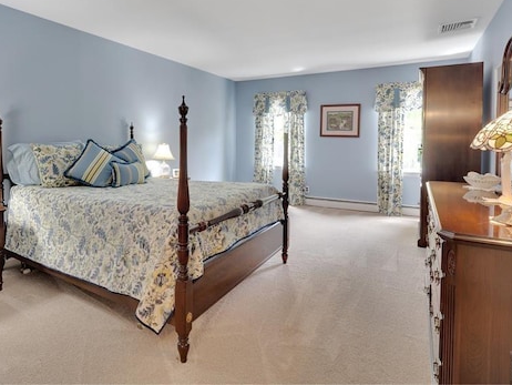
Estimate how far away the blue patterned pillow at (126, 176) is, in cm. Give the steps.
Edge pixels: (112, 175), (146, 175)
Physical size ≈ 34.6 cm
Size in the image = 146 - 112 = 34 px
Focal length ≈ 330 px
Depth = focal length · physical size / size in the image = 330 · 34.6 / 34 = 335.8 cm
